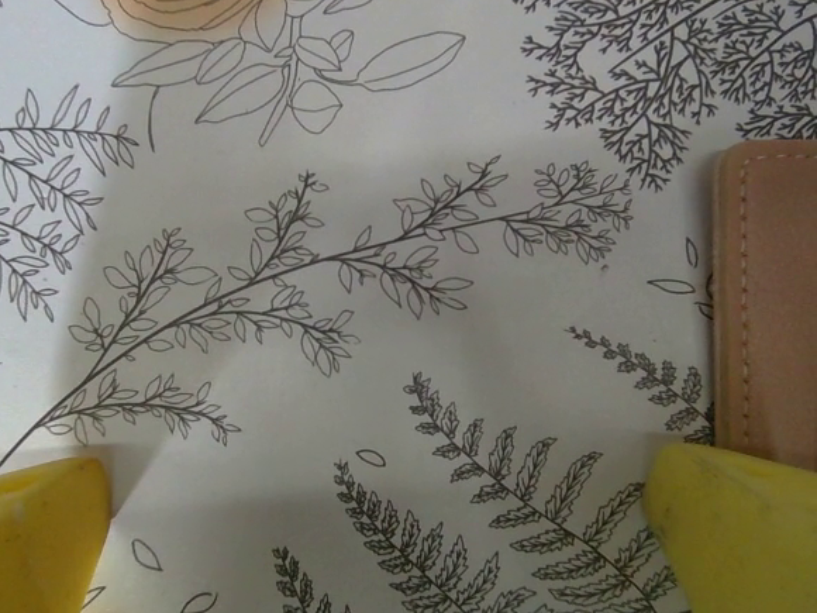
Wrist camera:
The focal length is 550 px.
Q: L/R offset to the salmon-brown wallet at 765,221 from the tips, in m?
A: Looks like 0.063 m to the right.
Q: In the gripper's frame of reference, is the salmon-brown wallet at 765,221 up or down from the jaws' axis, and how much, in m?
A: The gripper should go 0.041 m up.
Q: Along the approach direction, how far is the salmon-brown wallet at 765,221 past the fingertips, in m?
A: 0.016 m from the fingertips.
